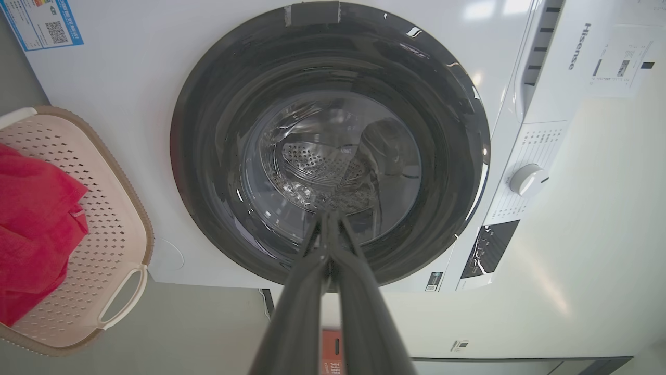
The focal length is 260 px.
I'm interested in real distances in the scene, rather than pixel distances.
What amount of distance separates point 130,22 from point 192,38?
0.316 ft

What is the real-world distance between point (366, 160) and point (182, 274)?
0.553m

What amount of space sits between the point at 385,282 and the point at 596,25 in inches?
22.05

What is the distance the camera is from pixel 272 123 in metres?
0.439

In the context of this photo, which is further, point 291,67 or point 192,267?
point 192,267

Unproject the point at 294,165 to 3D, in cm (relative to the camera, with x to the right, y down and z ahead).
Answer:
(-7.7, -6.4, 49.8)

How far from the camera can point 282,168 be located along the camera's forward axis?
499 millimetres

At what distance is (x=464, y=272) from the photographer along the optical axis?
62.4cm

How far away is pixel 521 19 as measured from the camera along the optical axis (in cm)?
35.7

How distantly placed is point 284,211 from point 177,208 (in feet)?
0.740

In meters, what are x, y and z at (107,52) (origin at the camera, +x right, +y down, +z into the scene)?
(-0.356, -0.228, 0.382)

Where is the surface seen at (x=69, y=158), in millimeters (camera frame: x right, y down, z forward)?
(-427, -64, 394)

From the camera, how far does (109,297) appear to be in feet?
1.370

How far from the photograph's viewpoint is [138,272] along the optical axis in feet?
1.539

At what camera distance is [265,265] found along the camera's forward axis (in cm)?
54.2

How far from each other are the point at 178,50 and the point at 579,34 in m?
0.611

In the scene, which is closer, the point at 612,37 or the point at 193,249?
the point at 612,37

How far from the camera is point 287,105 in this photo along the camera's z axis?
0.423m

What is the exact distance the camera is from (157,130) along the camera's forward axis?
44.3cm

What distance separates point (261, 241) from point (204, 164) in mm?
189
